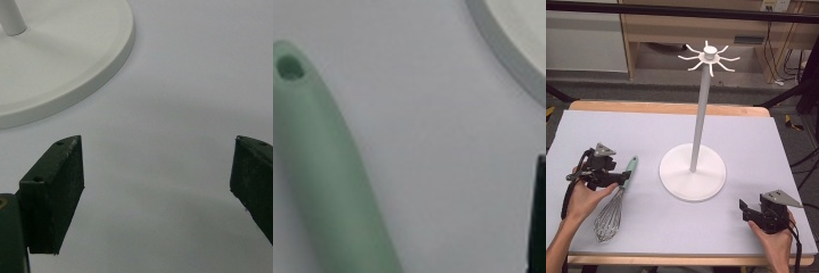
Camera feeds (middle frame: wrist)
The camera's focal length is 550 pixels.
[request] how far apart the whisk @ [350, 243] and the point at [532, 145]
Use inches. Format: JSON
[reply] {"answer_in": 3.4}
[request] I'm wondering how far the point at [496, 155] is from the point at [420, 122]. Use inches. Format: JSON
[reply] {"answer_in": 1.2}
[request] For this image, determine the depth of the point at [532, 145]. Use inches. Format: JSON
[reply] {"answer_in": 8.2}
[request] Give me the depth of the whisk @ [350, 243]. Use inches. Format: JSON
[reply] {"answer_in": 6.1}
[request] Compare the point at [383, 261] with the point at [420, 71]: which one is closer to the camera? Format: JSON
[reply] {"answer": "point at [383, 261]"}
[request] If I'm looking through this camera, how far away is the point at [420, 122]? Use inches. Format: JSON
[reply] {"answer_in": 8.1}
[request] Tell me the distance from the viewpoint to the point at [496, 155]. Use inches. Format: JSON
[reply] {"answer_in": 8.1}
